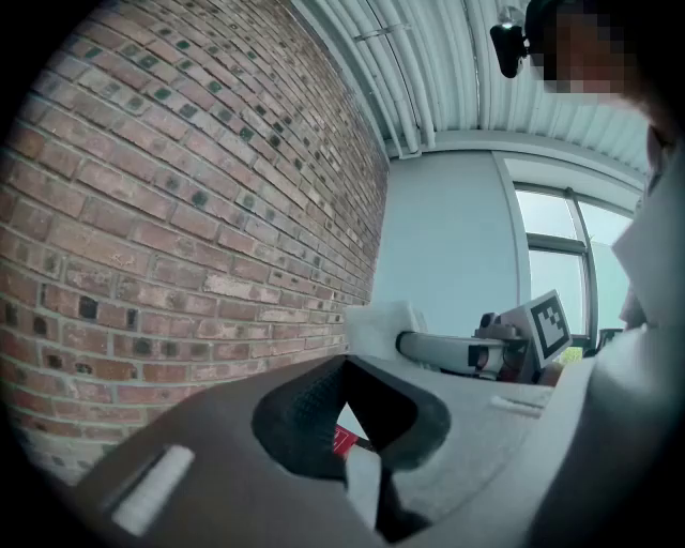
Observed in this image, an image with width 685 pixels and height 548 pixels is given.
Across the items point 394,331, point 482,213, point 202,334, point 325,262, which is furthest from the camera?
point 482,213

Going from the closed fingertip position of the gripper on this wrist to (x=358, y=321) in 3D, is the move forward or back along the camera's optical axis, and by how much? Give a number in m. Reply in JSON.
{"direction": "forward", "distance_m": 0.063}

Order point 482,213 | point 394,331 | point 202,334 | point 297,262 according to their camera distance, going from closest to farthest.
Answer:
1. point 394,331
2. point 202,334
3. point 297,262
4. point 482,213

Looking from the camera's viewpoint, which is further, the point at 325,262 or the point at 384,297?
the point at 384,297

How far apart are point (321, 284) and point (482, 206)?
1375mm

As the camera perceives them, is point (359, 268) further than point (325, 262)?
Yes

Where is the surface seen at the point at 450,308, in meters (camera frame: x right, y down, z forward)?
(0.720, 0.219, 0.976)

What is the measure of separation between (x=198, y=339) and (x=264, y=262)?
275 mm

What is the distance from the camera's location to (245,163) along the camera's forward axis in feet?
1.148

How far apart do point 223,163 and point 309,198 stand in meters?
0.334

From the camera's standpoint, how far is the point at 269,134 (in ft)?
1.259

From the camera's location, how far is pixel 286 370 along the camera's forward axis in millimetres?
82

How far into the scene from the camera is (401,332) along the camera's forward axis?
158 mm

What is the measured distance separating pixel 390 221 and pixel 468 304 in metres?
0.898

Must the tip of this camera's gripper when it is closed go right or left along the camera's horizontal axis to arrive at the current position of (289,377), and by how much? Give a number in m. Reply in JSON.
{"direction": "left", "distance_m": 0.037}

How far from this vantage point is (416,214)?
1.239m

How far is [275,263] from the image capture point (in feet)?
1.605

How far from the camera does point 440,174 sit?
1.220m

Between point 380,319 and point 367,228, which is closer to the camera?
point 380,319

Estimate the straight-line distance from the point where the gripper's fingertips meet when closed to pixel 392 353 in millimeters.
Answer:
66

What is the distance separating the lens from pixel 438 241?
1.114 meters

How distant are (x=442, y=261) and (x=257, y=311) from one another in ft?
3.869

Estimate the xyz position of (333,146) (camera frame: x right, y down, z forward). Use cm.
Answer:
(-5.4, -64.2, 66.4)

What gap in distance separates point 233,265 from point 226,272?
0.026 metres

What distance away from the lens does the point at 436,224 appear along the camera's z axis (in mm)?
1148

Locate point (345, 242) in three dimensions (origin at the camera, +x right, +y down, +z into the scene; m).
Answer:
(0.004, -0.182, 0.844)

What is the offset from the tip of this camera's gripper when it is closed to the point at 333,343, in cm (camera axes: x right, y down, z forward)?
(-6.7, 30.4, 72.0)
